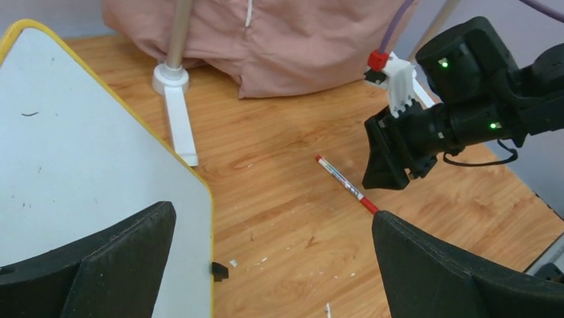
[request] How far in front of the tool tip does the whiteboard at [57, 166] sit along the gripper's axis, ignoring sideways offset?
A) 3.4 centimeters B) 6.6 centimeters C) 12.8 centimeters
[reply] B) 6.6 centimeters
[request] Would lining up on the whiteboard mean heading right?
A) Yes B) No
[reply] B) No
